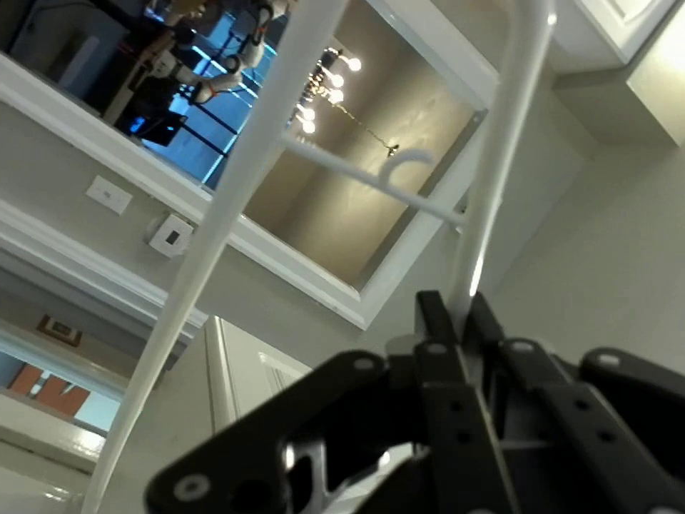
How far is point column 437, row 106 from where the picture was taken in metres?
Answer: Roughly 3.88 m.
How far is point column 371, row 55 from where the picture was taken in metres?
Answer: Roughly 4.06 m.
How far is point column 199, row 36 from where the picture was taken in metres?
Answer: Roughly 3.82 m.
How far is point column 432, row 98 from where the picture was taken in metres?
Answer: Roughly 4.10 m.
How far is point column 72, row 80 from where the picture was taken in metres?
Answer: Roughly 3.58 m.
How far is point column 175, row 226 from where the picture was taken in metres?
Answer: Roughly 1.64 m.
